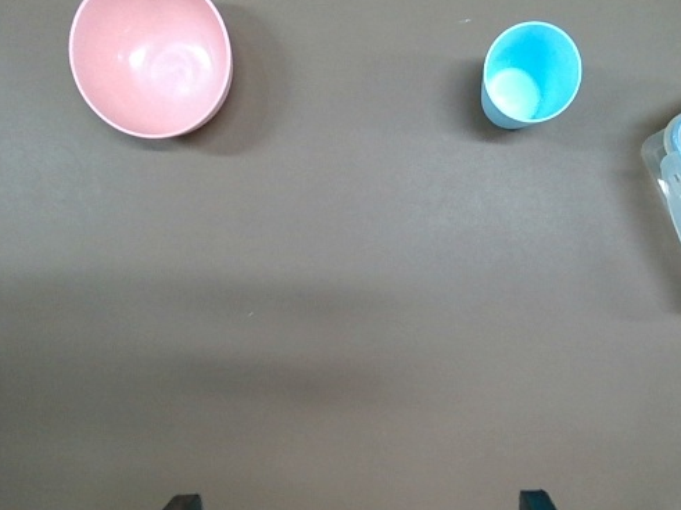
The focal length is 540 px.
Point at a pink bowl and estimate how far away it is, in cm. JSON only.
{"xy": [150, 50], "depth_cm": 47.9}
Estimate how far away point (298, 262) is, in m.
0.517
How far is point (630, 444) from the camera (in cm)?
54.0
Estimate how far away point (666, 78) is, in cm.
49.7
